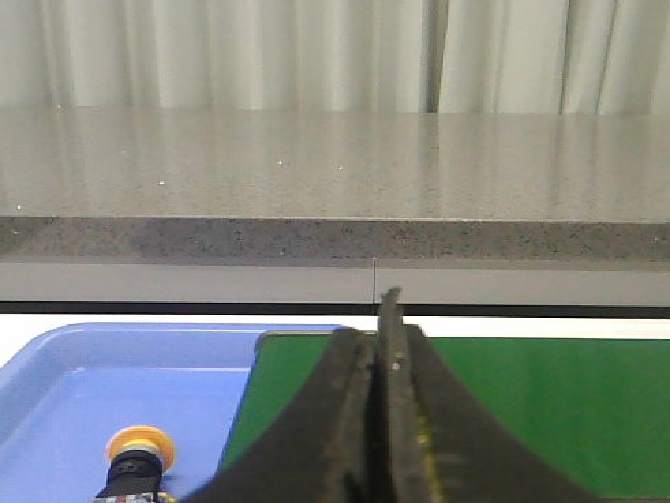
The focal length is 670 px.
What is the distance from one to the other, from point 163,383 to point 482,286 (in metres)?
0.289

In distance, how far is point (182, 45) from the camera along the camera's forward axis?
3.584 feet

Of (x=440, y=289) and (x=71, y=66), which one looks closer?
(x=440, y=289)

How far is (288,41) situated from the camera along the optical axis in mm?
1071

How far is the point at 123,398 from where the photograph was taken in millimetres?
506

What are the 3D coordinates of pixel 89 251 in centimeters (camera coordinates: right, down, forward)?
(-22.0, -0.1, 62.1)

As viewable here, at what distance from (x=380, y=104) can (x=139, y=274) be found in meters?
0.605

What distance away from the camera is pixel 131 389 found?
517 mm

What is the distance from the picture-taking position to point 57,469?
0.433m

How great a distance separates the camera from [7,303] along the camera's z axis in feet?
2.129

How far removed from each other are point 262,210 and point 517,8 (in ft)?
2.069

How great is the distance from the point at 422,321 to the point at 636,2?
70.7 cm

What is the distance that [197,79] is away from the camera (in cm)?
111.6

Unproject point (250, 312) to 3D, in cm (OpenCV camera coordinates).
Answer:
(-8.0, 5.8, 64.4)

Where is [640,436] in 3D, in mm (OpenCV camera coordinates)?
(156, 94, 340)

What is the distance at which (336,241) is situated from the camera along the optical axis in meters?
0.605

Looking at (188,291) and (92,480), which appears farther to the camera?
(188,291)

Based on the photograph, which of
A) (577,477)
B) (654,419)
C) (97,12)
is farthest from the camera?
(97,12)

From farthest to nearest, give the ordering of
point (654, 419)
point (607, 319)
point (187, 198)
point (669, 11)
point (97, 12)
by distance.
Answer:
point (97, 12), point (669, 11), point (187, 198), point (607, 319), point (654, 419)

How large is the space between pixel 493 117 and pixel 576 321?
1.779ft

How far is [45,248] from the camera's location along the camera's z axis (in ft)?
2.041

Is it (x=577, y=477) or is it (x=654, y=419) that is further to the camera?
(x=654, y=419)

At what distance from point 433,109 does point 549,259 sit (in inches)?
22.53
